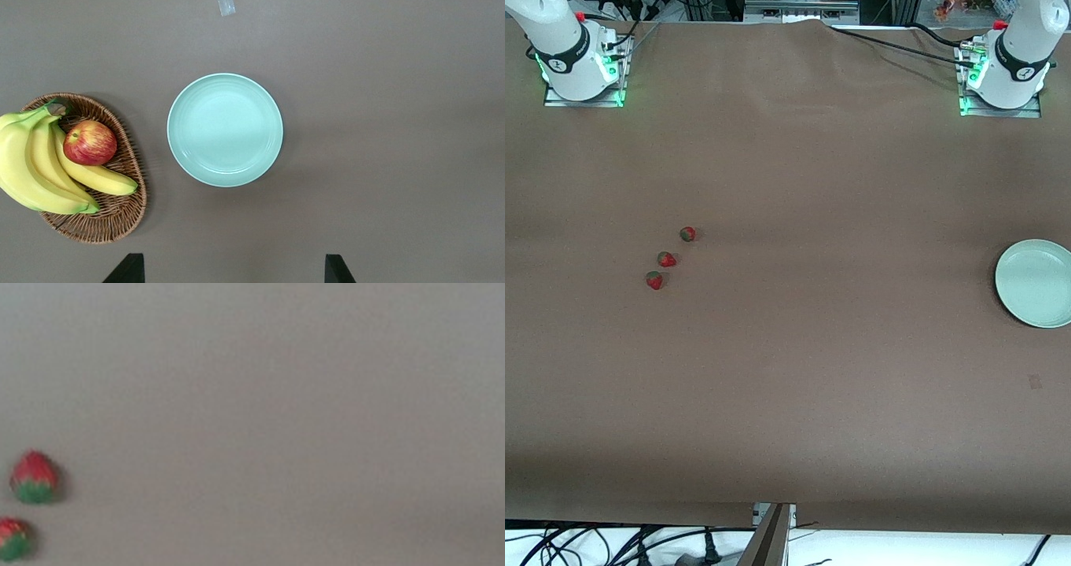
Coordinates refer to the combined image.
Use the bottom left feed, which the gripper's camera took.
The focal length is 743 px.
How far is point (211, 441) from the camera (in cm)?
55.0
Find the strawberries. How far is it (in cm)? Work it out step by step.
Location: (33, 475)
Opposite edges: (36, 452), (36, 504)
Size in pixels = 504 - 452 = 52 px
Physical size ≈ 3.8 cm
Depth = focal length * physical size / size in pixels = 743 * 3.8 / 52 = 54.3 cm
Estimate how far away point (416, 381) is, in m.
0.540
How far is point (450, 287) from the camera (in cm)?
52.5
